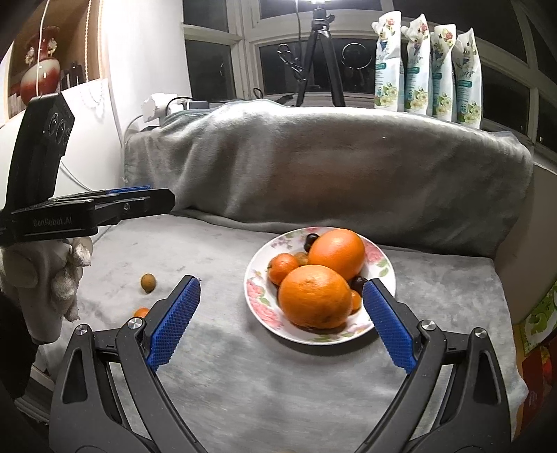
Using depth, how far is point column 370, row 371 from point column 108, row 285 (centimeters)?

about 41 cm

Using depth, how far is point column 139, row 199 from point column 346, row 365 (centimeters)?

about 23 cm

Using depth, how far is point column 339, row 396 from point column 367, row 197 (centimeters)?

about 25 cm

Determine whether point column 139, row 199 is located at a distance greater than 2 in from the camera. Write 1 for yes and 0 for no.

1

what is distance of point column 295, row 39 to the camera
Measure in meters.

about 0.75 m

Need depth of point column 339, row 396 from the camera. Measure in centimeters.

about 14 cm

